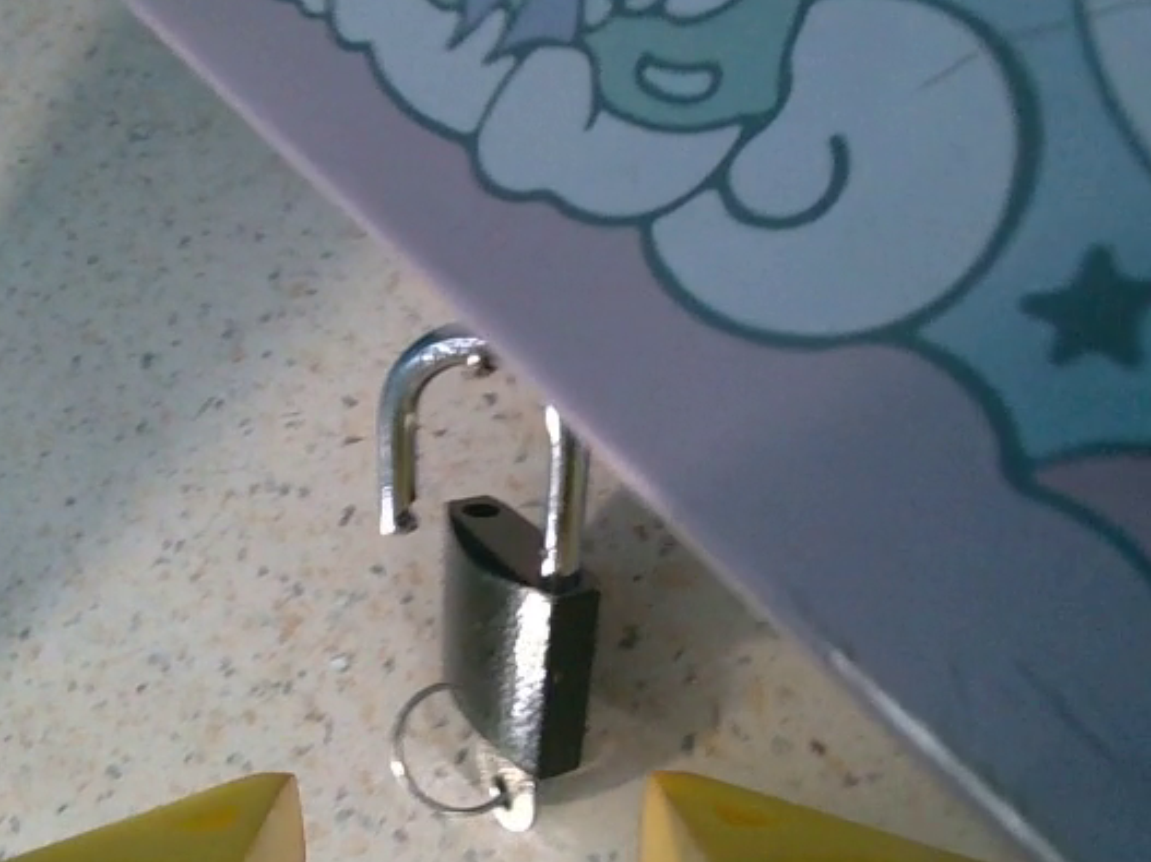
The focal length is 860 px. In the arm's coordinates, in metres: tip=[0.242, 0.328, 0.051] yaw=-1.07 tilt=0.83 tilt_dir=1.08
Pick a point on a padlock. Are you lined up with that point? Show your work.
Padlock: at (520, 590)
Where the gripper would land, going straight down: (582, 786)
Gap right in the image ≈ -0.001 m
Gap up in the image ≈ 0.026 m
Image right, in the arm's axes = (cos(yaw), sin(yaw)) = (cos(-1.07), sin(-1.07)) = (0.480, -0.877)
Image up, in the arm's axes = (-sin(yaw), cos(yaw)) = (0.877, 0.480)
Move = gap right × image right + gap up × image up = -0.001 × (0.480, -0.877) + 0.026 × (0.877, 0.480) = (0.022, 0.013) m
Goal = tip + move = (0.242, 0.328) + (0.022, 0.013) = (0.264, 0.341) m
Length of the move = √(0.022² + 0.013²) = 0.026 m
Lined up (within 0.02 m)? 0.026 ≥ 0.02, so no
